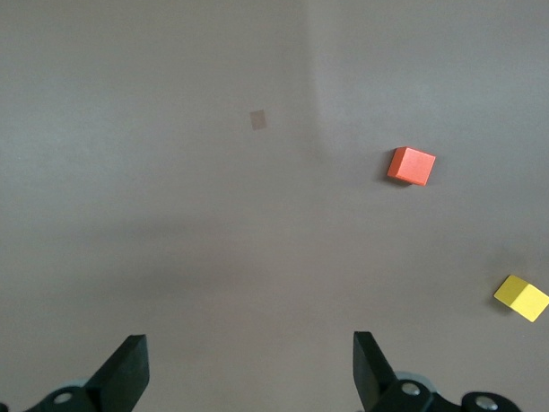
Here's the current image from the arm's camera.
The actual distance between the surface at column 18, row 336 and the surface at column 369, row 330 is close to 64.0 cm.
The estimated distance from the surface at column 262, row 44 to the surface at column 384, row 240 is 38.4 cm.
The surface at column 369, row 330 sits 62.3 cm from the camera.
The surface at column 428, row 313 lies at roughly 61.8 cm from the camera.
From the lens, the surface at column 384, row 240 is about 60.1 cm away.
In this image, the depth of the surface at column 18, row 336 is roughly 63.0 cm.
Looking through the camera, the surface at column 133, row 246 is about 60.6 cm away.
